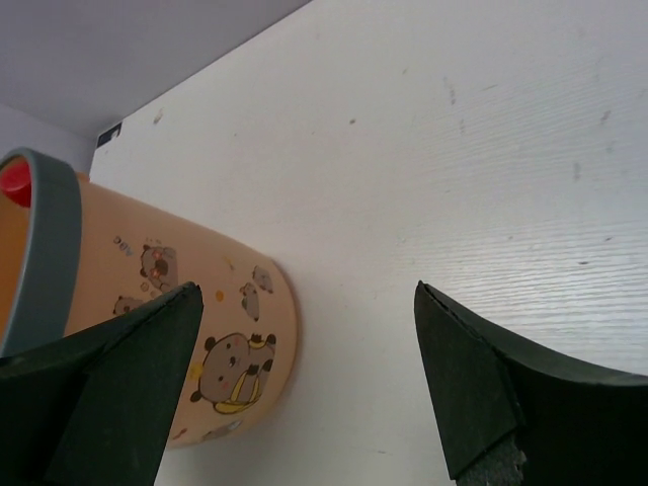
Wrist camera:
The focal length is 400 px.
Relative to the camera, the point at (400, 314) sits at a depth of 0.343 metres.
Between the point at (353, 159) and the point at (27, 165), the nearer to the camera turns out to be the point at (27, 165).
Comparing how far the point at (158, 401) and the point at (443, 188) are from the camera, the nearer is the point at (158, 401).
A string stretched from the point at (400, 314) to the point at (27, 165) would measure 0.302 metres.
Along the camera's viewing axis, the point at (259, 294) is 0.360 metres out.
A string stretched from the point at (158, 401) to the point at (443, 188) would measure 0.297 metres.
